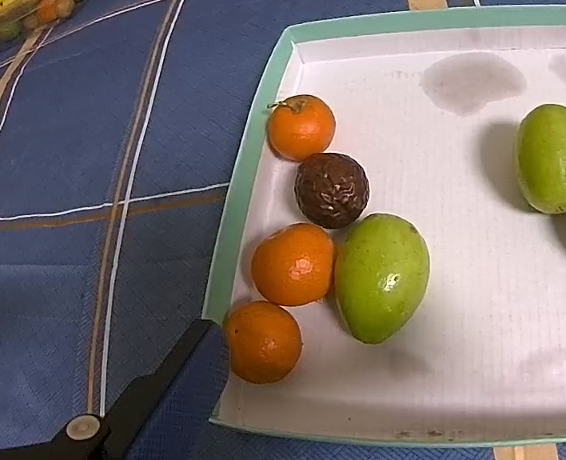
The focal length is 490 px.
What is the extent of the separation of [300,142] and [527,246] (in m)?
0.123

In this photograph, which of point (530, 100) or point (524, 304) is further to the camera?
point (530, 100)

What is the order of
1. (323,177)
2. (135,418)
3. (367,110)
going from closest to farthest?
(135,418), (323,177), (367,110)

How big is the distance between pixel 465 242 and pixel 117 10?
0.414 meters

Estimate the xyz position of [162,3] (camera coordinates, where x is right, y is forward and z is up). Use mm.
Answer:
(-122, 416, 203)

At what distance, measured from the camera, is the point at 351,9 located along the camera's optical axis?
31.8cm

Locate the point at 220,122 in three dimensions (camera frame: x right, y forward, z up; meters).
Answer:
(-0.042, 0.310, 0.067)

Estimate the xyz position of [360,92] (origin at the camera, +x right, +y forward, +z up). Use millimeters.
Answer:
(44, 278, 81)

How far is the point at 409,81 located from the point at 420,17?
4.0 centimetres

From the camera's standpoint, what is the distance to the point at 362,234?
19.9 centimetres

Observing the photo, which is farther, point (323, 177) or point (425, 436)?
point (323, 177)

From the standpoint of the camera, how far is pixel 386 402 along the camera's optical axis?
0.194 meters

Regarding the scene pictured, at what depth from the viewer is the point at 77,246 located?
0.994ft

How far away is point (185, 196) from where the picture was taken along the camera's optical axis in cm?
29.0

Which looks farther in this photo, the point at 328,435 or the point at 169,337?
the point at 169,337

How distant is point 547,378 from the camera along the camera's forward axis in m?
0.173

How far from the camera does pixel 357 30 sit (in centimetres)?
27.9

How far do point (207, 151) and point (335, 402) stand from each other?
0.171m

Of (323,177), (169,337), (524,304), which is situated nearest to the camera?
(524,304)

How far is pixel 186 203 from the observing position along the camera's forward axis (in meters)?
0.286

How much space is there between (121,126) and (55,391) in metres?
0.188

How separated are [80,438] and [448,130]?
9.00 inches

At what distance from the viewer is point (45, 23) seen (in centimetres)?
50.8
